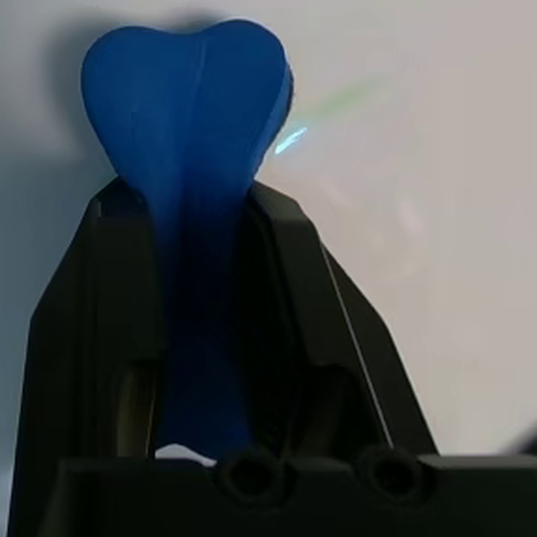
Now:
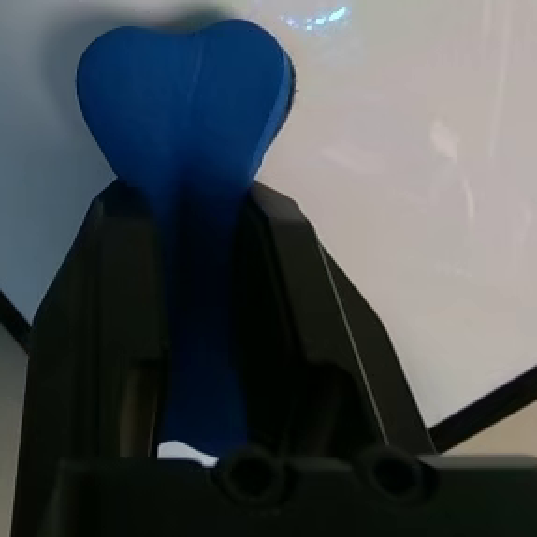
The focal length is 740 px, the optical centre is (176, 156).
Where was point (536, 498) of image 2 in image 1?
on the gripper
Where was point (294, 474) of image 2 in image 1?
on the gripper
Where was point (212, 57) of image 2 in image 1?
moved
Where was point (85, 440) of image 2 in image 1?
on the gripper
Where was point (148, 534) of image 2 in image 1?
on the gripper
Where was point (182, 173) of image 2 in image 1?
moved
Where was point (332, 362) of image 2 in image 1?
on the gripper
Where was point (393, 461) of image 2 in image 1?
on the gripper
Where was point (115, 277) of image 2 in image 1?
on the gripper
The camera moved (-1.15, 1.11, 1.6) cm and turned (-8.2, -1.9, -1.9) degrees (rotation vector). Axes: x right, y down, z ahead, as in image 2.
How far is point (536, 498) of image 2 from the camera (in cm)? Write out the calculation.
Match in image 1: it moves with the camera, so can't triangulate
Depth by eye ≈ 6.5 cm
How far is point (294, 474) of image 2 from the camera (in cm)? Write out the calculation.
Match in image 1: it moves with the camera, so can't triangulate
Depth by eye ≈ 6.6 cm
